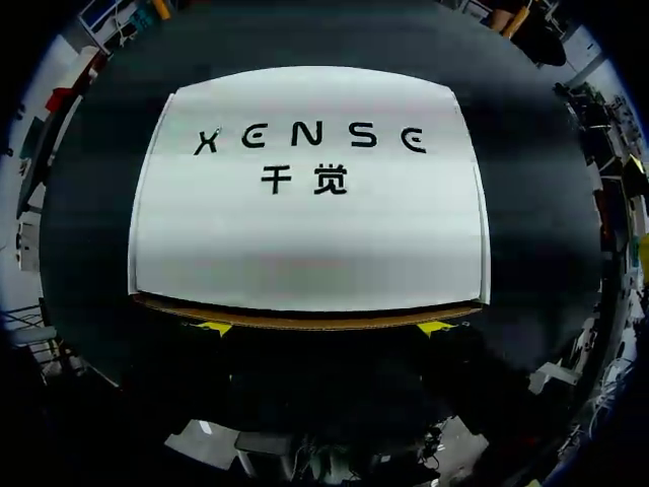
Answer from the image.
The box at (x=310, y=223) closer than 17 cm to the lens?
yes
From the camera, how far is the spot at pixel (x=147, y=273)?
8 cm
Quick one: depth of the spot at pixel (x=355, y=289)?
8 cm
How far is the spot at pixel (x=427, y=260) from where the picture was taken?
8 cm
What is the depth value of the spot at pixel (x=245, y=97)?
9 cm
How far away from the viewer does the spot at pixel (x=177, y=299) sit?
8 cm
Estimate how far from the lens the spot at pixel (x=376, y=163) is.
9 cm
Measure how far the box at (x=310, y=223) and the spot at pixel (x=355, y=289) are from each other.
3 cm
